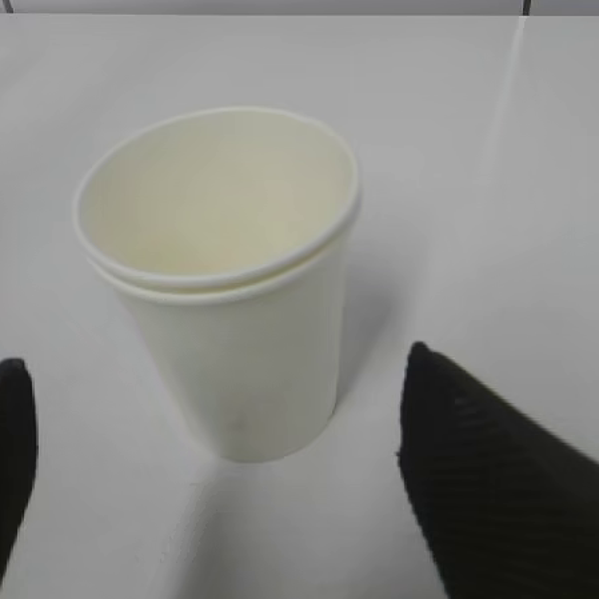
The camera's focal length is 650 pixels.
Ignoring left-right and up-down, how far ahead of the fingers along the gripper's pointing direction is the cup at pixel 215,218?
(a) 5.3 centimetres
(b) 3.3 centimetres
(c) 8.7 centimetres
(c) 8.7 centimetres

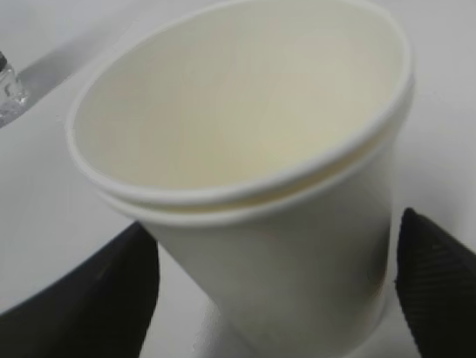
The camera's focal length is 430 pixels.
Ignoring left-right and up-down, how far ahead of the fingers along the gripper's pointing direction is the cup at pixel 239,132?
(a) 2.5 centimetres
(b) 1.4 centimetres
(a) 2.5 centimetres

